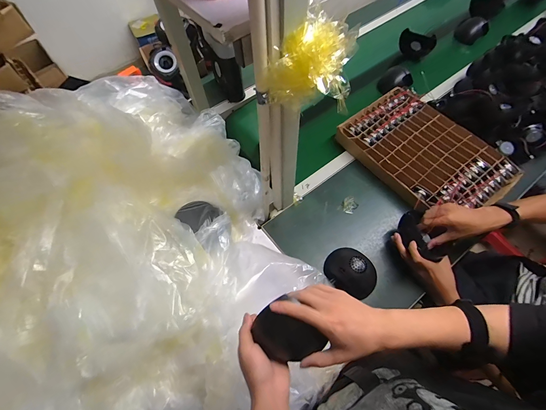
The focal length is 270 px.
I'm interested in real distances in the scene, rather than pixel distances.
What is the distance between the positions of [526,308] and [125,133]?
0.80 m

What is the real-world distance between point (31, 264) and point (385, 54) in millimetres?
1333

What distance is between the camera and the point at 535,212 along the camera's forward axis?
2.052 ft

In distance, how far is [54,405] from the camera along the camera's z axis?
40.8 cm

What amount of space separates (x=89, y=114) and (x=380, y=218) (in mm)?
753

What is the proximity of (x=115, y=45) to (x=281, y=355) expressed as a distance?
2.75 meters

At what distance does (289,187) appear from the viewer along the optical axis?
69.9 centimetres

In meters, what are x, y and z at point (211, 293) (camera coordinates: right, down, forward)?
(-0.123, 0.178, 0.538)

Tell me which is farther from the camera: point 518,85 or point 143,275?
point 518,85

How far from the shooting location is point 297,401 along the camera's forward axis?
1.836 ft

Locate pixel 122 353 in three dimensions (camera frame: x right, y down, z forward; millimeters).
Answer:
(-276, 272, 490)

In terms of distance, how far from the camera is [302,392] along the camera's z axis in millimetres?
567

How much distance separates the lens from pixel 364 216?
0.77 m

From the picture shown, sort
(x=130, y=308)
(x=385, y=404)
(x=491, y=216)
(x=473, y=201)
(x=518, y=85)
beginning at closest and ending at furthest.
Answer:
(x=385, y=404) < (x=130, y=308) < (x=491, y=216) < (x=473, y=201) < (x=518, y=85)

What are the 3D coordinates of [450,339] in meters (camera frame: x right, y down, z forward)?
(0.228, 0.172, 0.342)

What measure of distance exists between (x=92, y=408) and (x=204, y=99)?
804 millimetres

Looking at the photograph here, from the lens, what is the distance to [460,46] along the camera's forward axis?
120.8cm

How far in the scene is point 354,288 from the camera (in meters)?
0.63

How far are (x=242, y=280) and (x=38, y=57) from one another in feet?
7.31

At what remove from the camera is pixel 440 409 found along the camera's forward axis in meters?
0.27

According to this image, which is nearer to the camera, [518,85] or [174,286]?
[174,286]

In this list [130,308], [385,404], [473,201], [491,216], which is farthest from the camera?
[473,201]

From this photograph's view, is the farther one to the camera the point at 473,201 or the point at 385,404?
the point at 473,201
